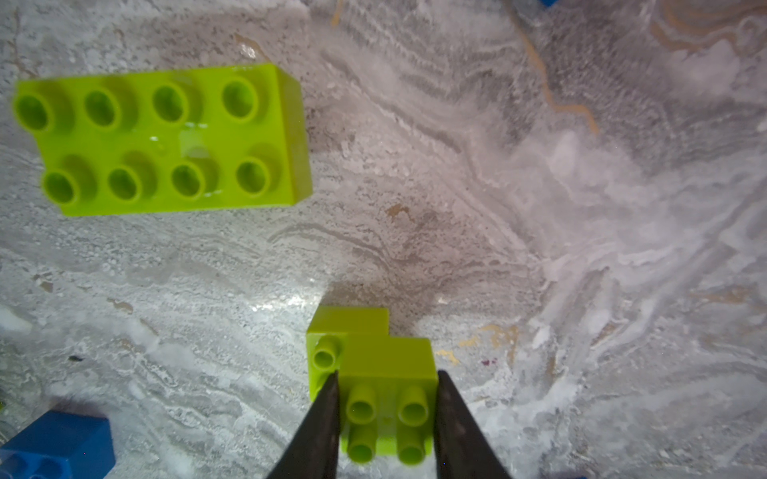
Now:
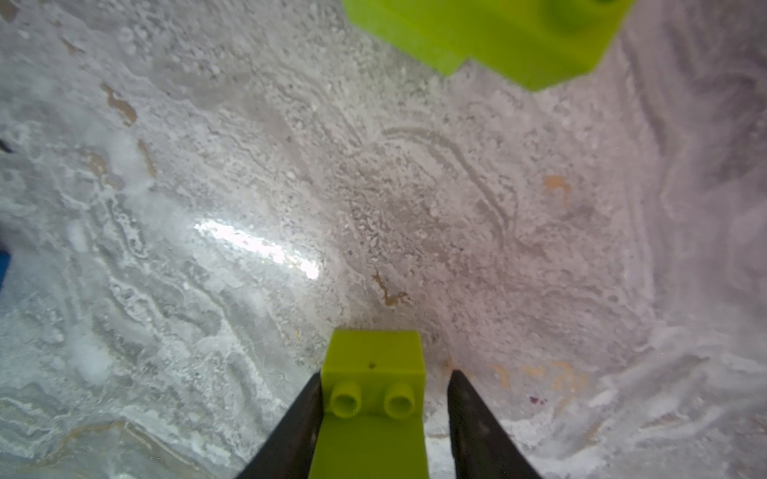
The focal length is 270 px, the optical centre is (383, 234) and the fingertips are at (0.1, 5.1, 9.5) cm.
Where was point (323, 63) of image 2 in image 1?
[212, 222]
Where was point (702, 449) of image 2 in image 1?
[661, 339]
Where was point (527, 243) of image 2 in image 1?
[403, 258]
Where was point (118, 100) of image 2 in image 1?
[119, 303]
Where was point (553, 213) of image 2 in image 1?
[408, 230]
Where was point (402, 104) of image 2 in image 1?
[269, 219]
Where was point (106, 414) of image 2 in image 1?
out of view
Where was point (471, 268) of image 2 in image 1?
[376, 293]
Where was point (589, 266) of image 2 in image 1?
[459, 250]
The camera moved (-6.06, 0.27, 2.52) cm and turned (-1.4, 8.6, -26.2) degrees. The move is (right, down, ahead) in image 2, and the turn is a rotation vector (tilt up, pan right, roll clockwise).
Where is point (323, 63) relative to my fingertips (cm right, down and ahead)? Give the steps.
Match in image 1: (212, 222)
Lens distortion: small
Without the rotation = (212, 222) rotated by (1.4, -8.6, 26.2) degrees = (177, 121)
Parallax in x = 177 − 323 = -146 px
Pixels from centre = 177 − 383 = -206 px
Depth = (focal length × move right − pixels from centre × move ahead) ÷ parallax = (270 × (-6.06) − (-206) × 2.52) ÷ (-146) = (-1636.2 − (-519.12)) ÷ (-146) = -1117.08 ÷ (-146) = 7.7 cm
Right of the camera ≈ -1.7 cm
Down from the camera ≈ -4.5 cm
Offset = (right, down, depth) − fingertips = (-1.7, -4.5, 7.7) − (0.1, 5.1, 9.5) = (-1.8, -9.6, -1.8) cm
If I closed now, would that point be between the fingertips? no
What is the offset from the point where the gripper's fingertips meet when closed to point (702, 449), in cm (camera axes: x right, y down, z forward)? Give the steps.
Match in image 1: (661, 339)
Lens distortion: small
Without the rotation = (661, 339) rotated by (1.4, -8.6, 26.2) degrees = (526, 410)
Parallax in x = 526 − 702 = -176 px
Pixels from centre = 526 − 383 = 143 px
Depth = (focal length × move right − pixels from centre × move ahead) ÷ parallax = (270 × (-6.06) − 143 × 2.52) ÷ (-176) = (-1636.2 − 360.36) ÷ (-176) = -1996.56 ÷ (-176) = 11.3 cm
Right of the camera ≈ 13.4 cm
Down from the camera ≈ 8.4 cm
Offset = (right, down, depth) − fingertips = (13.4, 8.4, 11.3) − (0.1, 5.1, 9.5) = (13.3, 3.3, 1.8) cm
If I closed now, would that point be between the fingertips? no
